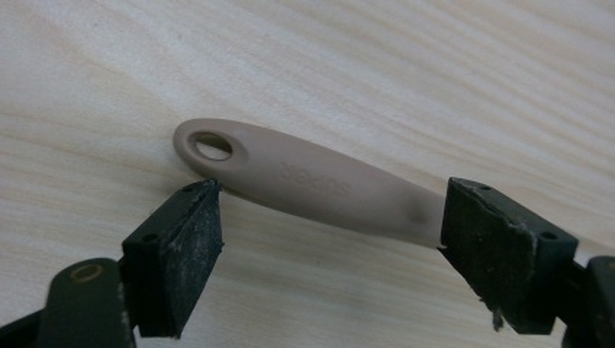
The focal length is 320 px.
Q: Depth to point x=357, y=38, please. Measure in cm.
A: It's 11.7 cm away.
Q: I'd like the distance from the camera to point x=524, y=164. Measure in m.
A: 0.142 m from the camera.
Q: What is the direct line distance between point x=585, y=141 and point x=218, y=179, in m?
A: Roughly 0.171 m.
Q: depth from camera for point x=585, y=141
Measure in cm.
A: I'd estimate 15.0 cm.
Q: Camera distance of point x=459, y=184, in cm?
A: About 8.7 cm.
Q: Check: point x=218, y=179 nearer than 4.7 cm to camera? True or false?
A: false
